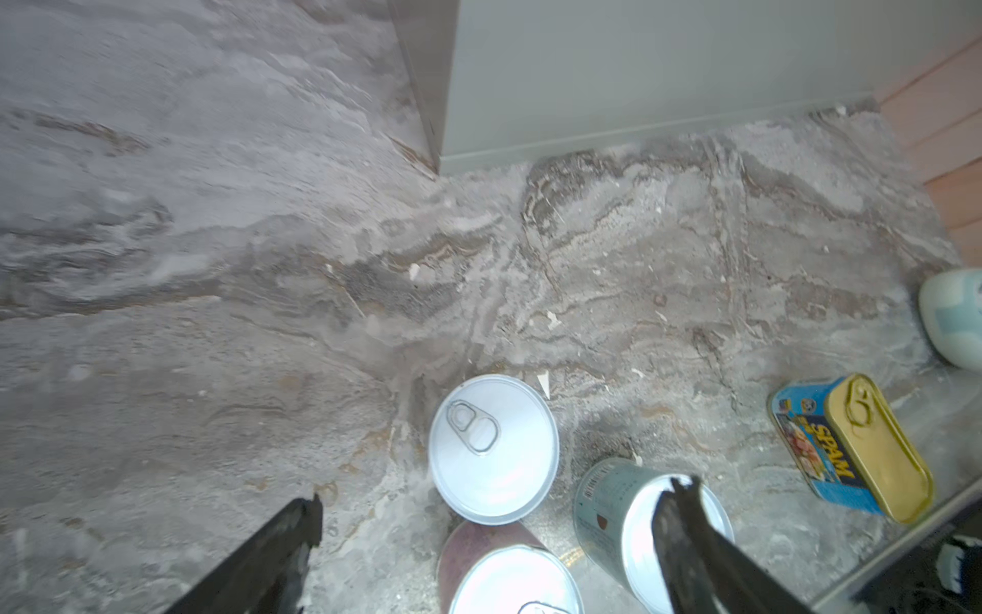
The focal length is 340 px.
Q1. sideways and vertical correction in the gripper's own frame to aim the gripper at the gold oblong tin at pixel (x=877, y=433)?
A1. Right 308 millimetres / down 105 millimetres

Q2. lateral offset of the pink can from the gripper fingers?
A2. Right 11 millimetres

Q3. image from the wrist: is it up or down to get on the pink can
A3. Down

